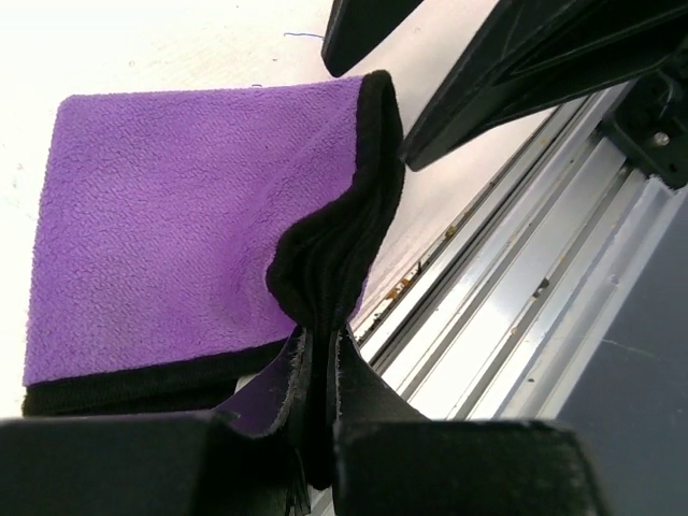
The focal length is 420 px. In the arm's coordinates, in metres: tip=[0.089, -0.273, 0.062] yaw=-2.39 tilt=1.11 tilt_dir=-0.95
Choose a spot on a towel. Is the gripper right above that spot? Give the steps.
Towel: pixel (213, 220)
Where the gripper would land: (304, 340)
Offset right in the image ≈ -0.043 m
Offset up in the image ≈ 0.047 m
Image right, in the arm's axes = (cos(yaw), sin(yaw)) = (cos(-2.39), sin(-2.39)) = (-0.731, -0.683)
Image up, in the arm's axes = (-sin(yaw), cos(yaw)) = (0.683, -0.731)
Move = offset right × image right + offset up × image up = -0.043 × (-0.731, -0.683) + 0.047 × (0.683, -0.731) = (0.064, -0.005) m
Target = tip + move = (0.089, -0.273) + (0.064, -0.005) = (0.153, -0.278) m
Length of the move = √(0.064² + (-0.005)²) = 0.064 m
Lined up (within 0.02 m)? 0.064 ≥ 0.02, so no
